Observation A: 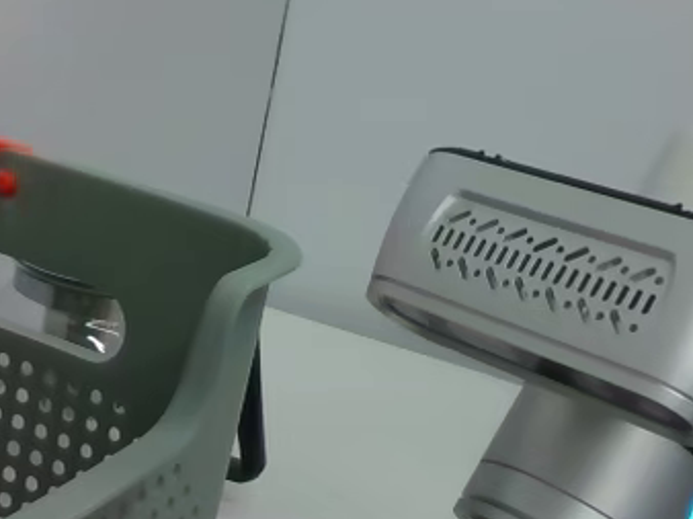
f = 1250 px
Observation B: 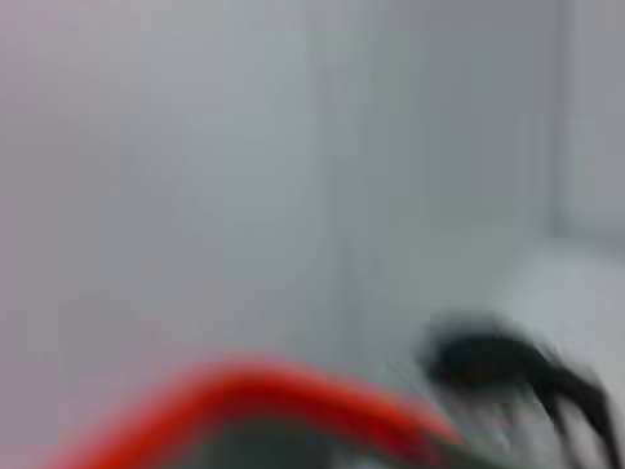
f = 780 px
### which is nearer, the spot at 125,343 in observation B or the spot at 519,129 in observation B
spot at 125,343 in observation B

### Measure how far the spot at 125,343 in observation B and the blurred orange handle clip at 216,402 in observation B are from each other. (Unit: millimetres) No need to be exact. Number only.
60

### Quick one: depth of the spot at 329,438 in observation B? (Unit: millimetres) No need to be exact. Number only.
412

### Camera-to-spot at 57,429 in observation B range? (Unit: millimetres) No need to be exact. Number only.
395

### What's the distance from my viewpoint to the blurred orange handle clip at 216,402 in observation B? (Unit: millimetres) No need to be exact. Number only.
434

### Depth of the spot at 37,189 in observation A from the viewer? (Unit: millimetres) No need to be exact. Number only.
423

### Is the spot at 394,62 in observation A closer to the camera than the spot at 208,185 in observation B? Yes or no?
No

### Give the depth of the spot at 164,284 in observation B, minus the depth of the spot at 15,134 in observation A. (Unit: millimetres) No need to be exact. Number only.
-239

